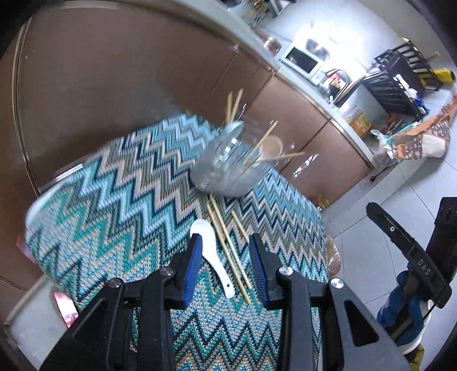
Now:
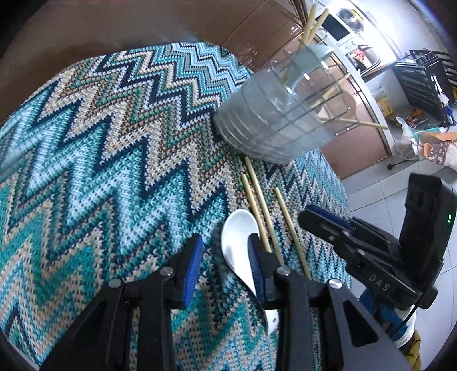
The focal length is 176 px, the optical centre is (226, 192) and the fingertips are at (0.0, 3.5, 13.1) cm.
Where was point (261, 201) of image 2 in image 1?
[219, 219]
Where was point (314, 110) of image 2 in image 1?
[240, 160]
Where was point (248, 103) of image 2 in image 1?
[204, 164]
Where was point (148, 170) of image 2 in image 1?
[155, 203]
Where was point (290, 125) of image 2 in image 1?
[227, 172]
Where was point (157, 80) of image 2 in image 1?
[156, 154]
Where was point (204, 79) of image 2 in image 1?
[185, 148]
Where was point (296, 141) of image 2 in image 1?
[238, 181]
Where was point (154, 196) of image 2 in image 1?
[158, 215]
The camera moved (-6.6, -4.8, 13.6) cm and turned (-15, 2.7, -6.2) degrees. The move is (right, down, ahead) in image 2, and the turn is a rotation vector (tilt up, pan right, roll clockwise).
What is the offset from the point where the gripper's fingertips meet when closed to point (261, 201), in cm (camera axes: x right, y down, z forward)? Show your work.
Match in image 1: (219, 219)
Lens distortion: small
Without the rotation = (219, 219) rotated by (15, -2.7, 6.2) degrees = (210, 171)
Disparity in x = 210 - 261 = -51 px
Pixels from centre = 210 - 226 = -16 px
Depth = (focal length * move right - pixels from centre * move ahead) / disparity = (176 * (-6.6) - (-16) * 13.6) / (-51) = (-1161.6 - (-217.6)) / (-51) = -944 / (-51) = 18.5 cm
Right of the camera = (x - centre x) * depth / focal length = (261 - 226) * 18.5 / 176 = 3.7 cm
Down from the camera = (y - centre y) * depth / focal length = (201 - 192) * 18.5 / 176 = 0.9 cm
Offset = (right, down, depth) - fingertips = (3.7, 0.9, 18.5) - (0.0, 3.5, 13.1) = (3.7, -2.6, 5.4) cm
Between the fingers? no
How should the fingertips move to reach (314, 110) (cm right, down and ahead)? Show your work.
Match in image 1: (240, 160)
Lens distortion: too large to triangulate
Estimated depth: about 13.3 cm
Right of the camera: about 8.0 cm
Down from the camera: about -7.5 cm
Offset = (right, down, depth) - fingertips = (8.0, -7.5, 13.3) - (0.0, 3.5, 13.1) = (8.0, -11.0, 0.2) cm
Between the fingers? no
